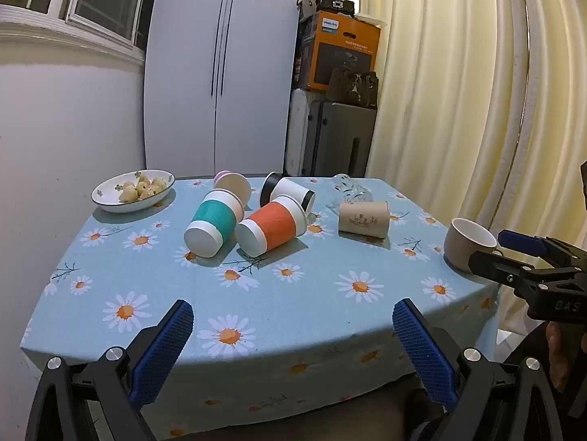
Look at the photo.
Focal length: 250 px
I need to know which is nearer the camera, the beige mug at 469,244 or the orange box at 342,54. the beige mug
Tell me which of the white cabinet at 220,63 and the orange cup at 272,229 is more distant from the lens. the white cabinet
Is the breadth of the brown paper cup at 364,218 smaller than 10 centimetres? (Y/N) Y
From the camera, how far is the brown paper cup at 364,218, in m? 0.416 metres
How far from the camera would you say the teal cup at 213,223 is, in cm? 33.2 centimetres
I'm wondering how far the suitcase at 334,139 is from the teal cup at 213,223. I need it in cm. 113.2 centimetres
